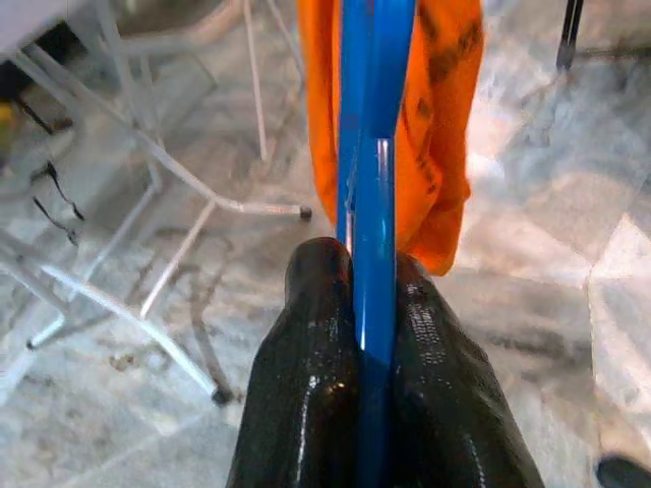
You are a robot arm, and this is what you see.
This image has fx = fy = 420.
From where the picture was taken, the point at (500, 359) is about 76.5 cm away.
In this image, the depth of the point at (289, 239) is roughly 104.3 cm.
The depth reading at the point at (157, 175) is 106.5 cm.
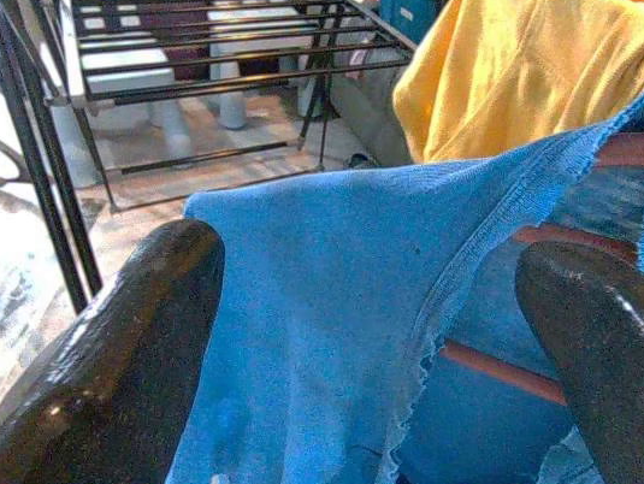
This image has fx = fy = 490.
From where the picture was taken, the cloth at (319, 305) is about 18.9 cm away.
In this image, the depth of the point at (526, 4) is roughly 32.7 cm.
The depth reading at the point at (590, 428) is 7.7 cm.
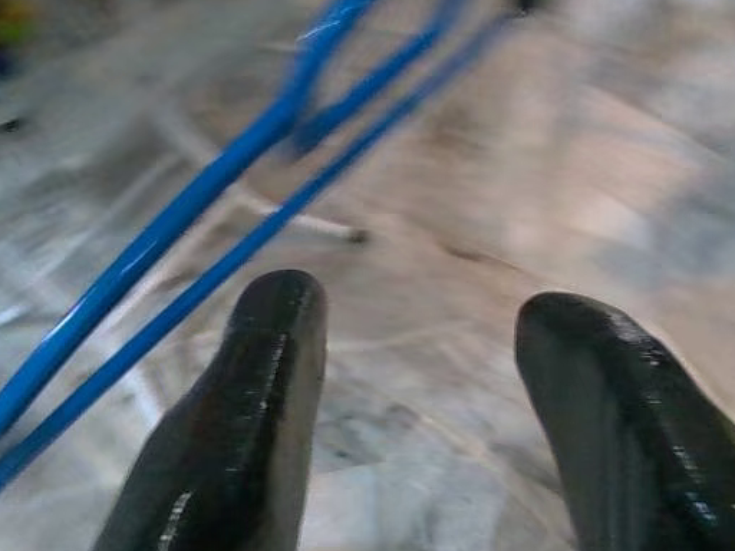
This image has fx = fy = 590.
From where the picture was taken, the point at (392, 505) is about 81.2 cm away.
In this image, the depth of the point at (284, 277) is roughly 10.2 cm.
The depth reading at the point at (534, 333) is 9.6 cm.
